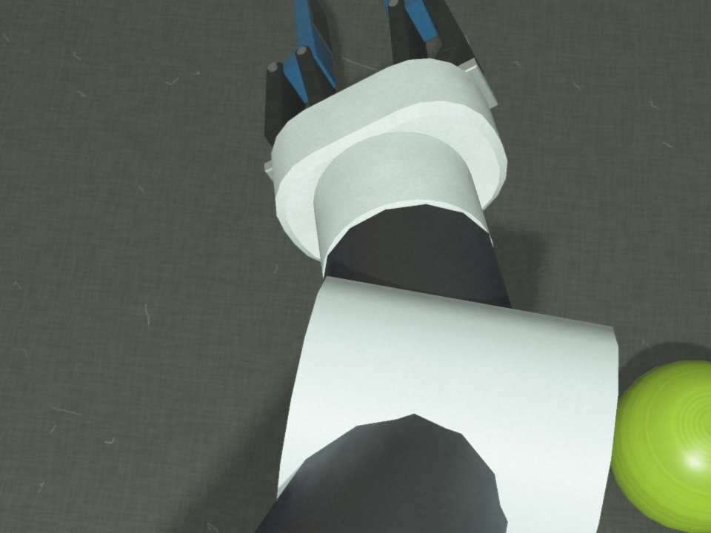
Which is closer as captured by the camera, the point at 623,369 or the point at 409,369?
the point at 409,369

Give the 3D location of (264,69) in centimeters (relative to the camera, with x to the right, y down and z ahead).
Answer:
(-5.2, -11.3, 65.4)

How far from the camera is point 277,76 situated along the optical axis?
1.622 feet

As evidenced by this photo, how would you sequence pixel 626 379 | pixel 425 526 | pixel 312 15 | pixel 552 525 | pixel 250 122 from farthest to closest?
1. pixel 250 122
2. pixel 626 379
3. pixel 312 15
4. pixel 552 525
5. pixel 425 526

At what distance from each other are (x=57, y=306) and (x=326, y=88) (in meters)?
0.21

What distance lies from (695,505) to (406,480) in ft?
0.86

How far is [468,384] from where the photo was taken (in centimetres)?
30.4

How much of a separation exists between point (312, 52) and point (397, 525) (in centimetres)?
27.4

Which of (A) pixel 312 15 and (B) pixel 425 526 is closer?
(B) pixel 425 526

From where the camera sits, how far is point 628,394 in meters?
0.53

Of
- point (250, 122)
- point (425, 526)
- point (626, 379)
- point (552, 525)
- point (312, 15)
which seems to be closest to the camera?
point (425, 526)

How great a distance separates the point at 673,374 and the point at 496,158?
16.4 cm

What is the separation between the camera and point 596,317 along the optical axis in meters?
0.60

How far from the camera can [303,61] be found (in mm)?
490

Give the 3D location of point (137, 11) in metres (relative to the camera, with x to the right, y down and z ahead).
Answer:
(-0.128, -0.149, 0.670)

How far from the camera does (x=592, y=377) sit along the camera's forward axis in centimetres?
30.6

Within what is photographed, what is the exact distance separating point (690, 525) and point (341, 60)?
1.040 feet

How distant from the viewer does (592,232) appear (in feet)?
2.02

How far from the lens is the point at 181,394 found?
1.906 ft

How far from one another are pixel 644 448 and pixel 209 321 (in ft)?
0.75

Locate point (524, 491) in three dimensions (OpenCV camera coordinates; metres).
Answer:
(0.044, 0.059, 0.298)

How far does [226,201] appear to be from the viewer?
2.042 feet

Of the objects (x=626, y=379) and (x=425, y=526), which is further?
(x=626, y=379)
